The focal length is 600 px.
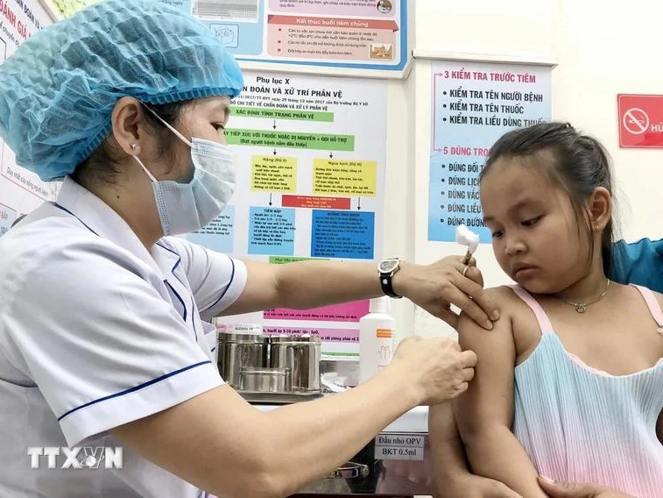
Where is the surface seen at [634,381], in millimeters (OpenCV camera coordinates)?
(491, 215, 975)

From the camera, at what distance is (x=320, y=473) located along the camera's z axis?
2.56ft

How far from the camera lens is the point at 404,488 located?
46.1 inches

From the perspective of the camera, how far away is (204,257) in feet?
4.17

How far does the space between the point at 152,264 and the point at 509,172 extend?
0.63 metres

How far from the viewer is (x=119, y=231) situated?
0.88 meters

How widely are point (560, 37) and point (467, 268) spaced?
127 centimetres

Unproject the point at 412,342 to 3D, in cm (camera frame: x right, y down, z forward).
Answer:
(14, 15, 100)

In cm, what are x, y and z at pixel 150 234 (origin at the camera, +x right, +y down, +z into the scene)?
(-29, -2, 97)

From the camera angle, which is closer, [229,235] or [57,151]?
[57,151]

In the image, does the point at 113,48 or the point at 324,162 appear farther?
the point at 324,162

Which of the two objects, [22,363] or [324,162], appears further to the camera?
[324,162]

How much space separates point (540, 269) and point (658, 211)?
122 cm

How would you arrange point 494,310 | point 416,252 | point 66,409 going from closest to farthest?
point 66,409, point 494,310, point 416,252

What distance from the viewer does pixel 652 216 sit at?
79.8 inches

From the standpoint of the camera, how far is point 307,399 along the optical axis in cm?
136

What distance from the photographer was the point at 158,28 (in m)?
0.91

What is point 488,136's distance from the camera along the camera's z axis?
2.00 m

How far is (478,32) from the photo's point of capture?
2.00 m

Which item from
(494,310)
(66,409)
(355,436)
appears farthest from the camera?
(494,310)

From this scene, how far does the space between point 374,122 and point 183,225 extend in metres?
1.22

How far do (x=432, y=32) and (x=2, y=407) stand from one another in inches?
67.4

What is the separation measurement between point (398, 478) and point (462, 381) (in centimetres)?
30
